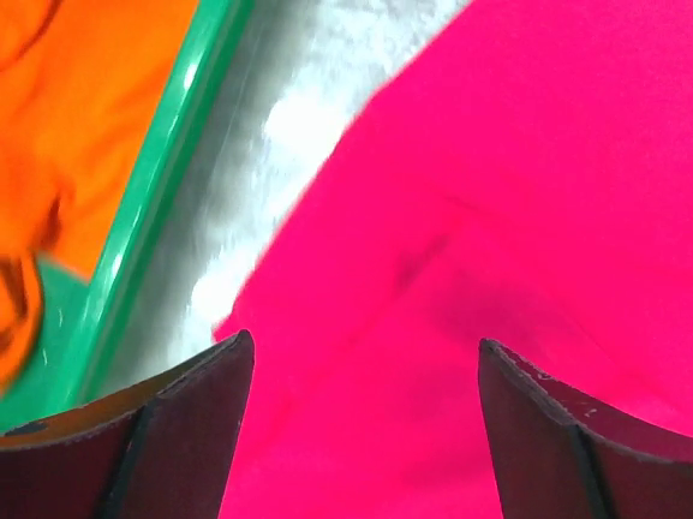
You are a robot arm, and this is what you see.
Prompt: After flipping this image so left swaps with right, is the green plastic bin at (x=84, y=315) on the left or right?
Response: right

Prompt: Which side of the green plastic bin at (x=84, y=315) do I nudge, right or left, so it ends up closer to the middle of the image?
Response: left

